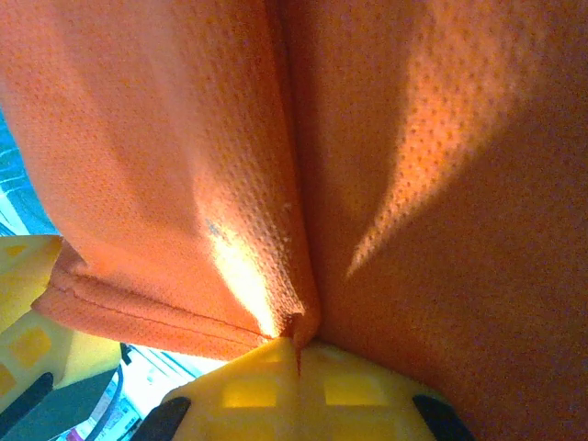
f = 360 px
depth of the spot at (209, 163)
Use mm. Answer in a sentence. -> The spot at (209, 163) sits 69 millimeters from the camera.
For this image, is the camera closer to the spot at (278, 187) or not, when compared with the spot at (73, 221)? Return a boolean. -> true
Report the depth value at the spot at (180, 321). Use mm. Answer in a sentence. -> The spot at (180, 321) appears at a camera distance of 105 millimeters.
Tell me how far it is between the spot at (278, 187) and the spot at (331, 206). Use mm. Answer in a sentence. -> Between the spot at (278, 187) and the spot at (331, 206), the distance is 10 millimeters.
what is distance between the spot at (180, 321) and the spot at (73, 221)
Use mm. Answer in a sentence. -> Going straight from the spot at (180, 321) to the spot at (73, 221) covers 40 millimeters.
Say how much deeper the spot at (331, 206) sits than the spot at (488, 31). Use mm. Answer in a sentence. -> The camera's distance to the spot at (331, 206) is greater than its distance to the spot at (488, 31) by 26 millimeters.
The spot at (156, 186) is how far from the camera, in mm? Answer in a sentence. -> Seen from the camera, the spot at (156, 186) lies at a depth of 83 millimeters.
